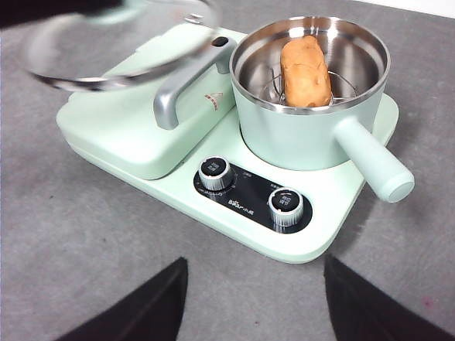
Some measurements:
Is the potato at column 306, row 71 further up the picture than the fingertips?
Yes
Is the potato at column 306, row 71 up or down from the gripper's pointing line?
Up
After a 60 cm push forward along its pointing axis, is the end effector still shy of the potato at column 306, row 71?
No
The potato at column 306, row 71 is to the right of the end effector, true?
Yes
